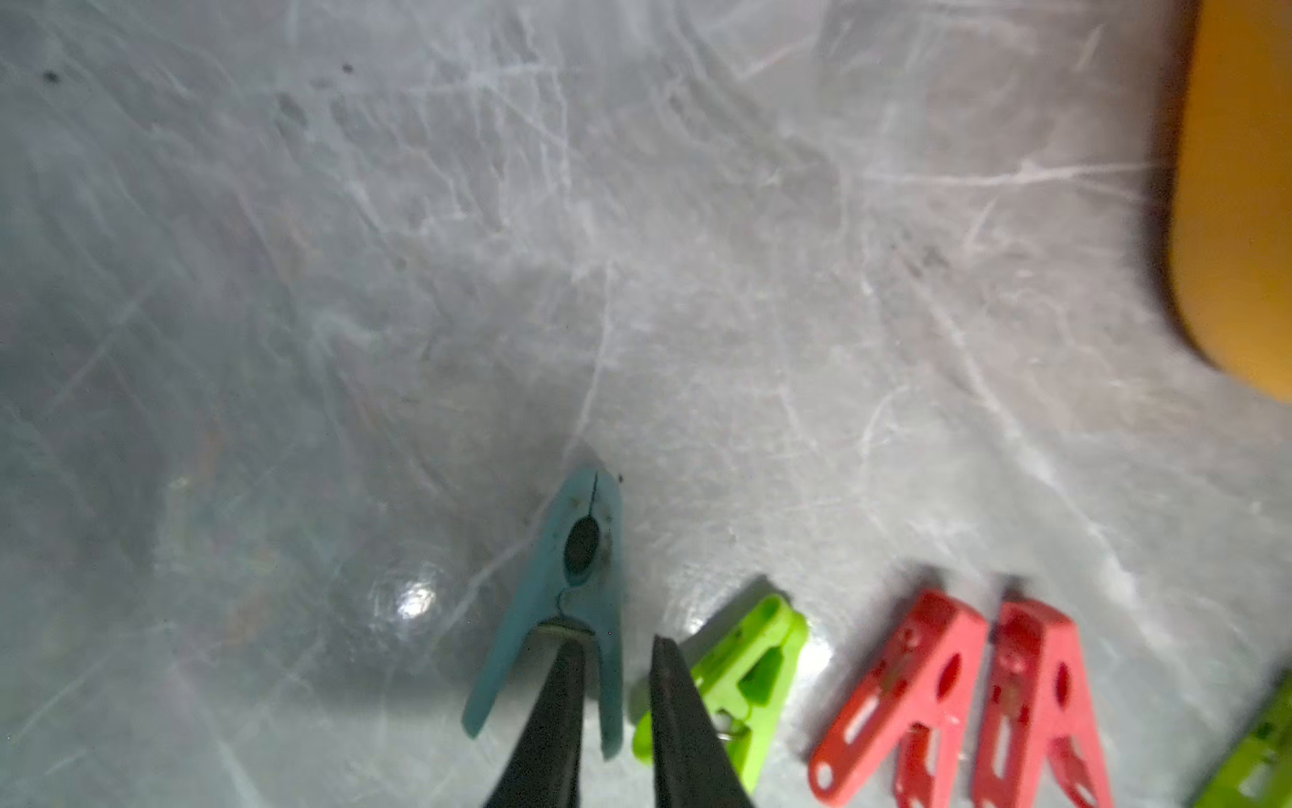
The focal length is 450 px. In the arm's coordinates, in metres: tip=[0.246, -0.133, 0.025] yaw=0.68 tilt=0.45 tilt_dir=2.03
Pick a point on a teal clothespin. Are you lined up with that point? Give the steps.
Teal clothespin: at (567, 588)
Going straight down, the gripper lands at: (622, 638)
Error right in the image: about -0.013 m
Error up in the image: about 0.011 m
Image right, in the arm's axes = (cos(yaw), sin(yaw)) = (cos(0.68), sin(0.68)) = (0.778, 0.629)
Image up, in the arm's axes = (-sin(yaw), cos(yaw)) = (-0.629, 0.778)
Move = error right * image right + error up * image up = -0.013 * (0.778, 0.629) + 0.011 * (-0.629, 0.778) = (-0.017, 0.000) m
New position = tip + move = (0.246, -0.133) + (-0.017, 0.000) = (0.229, -0.133) m
Length of the move = sqrt((-0.017)^2 + 0.000^2) = 0.017 m
Lined up (within 0.02 m)? 0.017 < 0.02, so yes
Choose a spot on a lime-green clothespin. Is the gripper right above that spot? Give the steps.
Lime-green clothespin: at (741, 672)
Going straight down, the gripper lands at: (622, 638)
Error right in the image: about 0.026 m
Error up in the image: about -0.007 m
Image right, in the arm's axes = (cos(yaw), sin(yaw)) = (cos(0.68), sin(0.68)) = (0.778, 0.629)
Image up, in the arm's axes = (-sin(yaw), cos(yaw)) = (-0.629, 0.778)
Move = error right * image right + error up * image up = 0.026 * (0.778, 0.629) + (-0.007) * (-0.629, 0.778) = (0.025, 0.011) m
New position = tip + move = (0.246, -0.133) + (0.025, 0.011) = (0.271, -0.122) m
Length of the move = sqrt(0.025^2 + 0.011^2) = 0.027 m
Lined up (within 0.02 m)? 0.027 >= 0.02, so no
